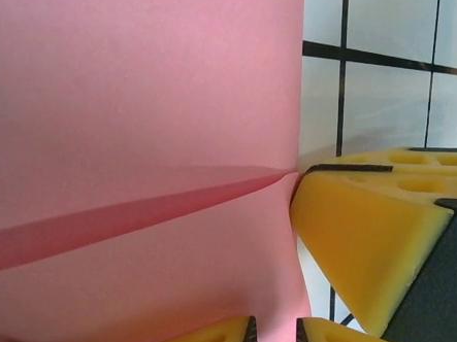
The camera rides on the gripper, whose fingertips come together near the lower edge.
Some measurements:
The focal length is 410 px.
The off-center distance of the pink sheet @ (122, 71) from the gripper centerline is 2.6 cm left.
